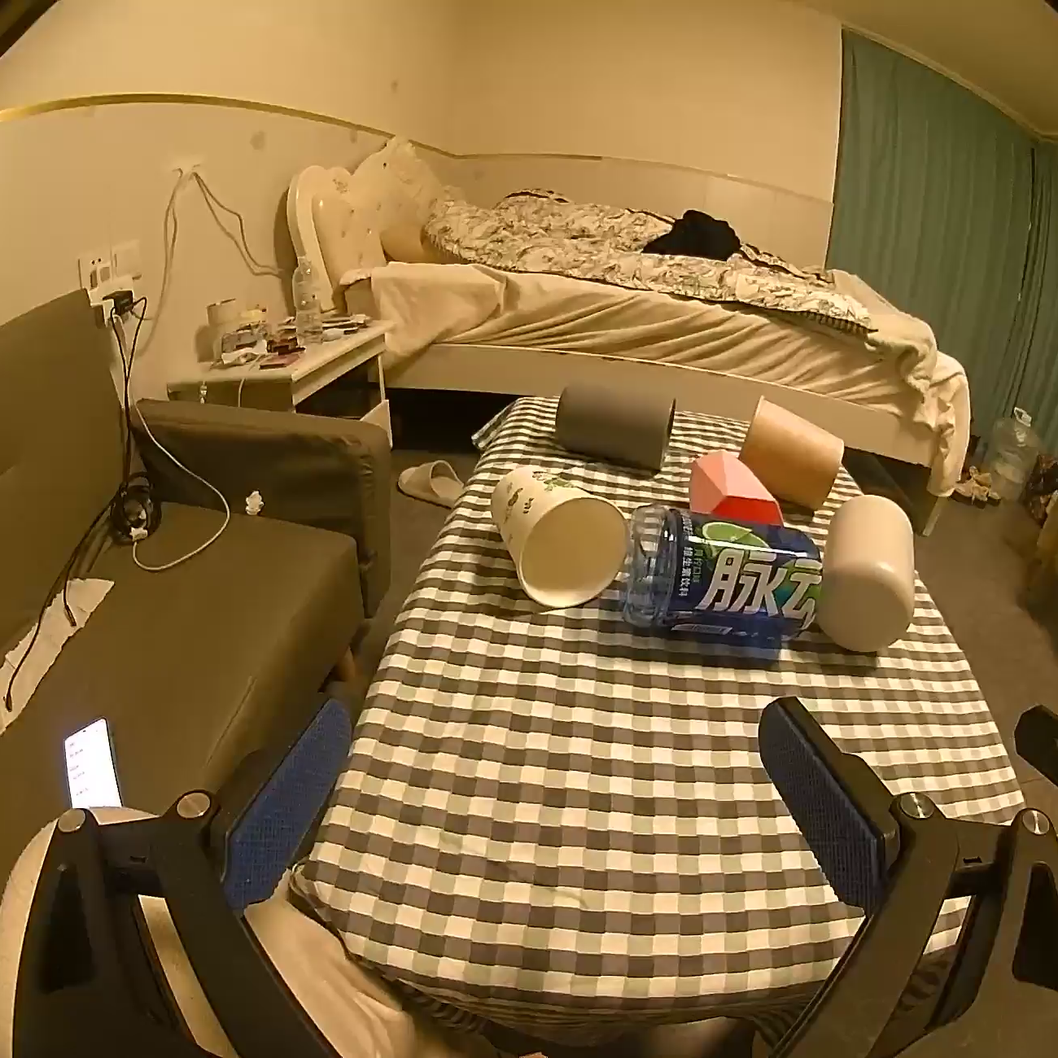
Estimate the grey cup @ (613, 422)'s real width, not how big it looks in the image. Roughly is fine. 6 cm
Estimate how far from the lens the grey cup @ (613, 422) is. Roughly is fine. 42 cm
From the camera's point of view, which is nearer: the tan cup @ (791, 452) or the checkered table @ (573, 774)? The checkered table
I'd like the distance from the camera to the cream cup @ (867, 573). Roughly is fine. 25 cm
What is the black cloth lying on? The bed
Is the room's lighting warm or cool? Warm
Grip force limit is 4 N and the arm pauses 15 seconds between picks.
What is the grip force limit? The grip force limit is 4 N.
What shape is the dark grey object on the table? It is a cylinder lying on its side.
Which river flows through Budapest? The Danube
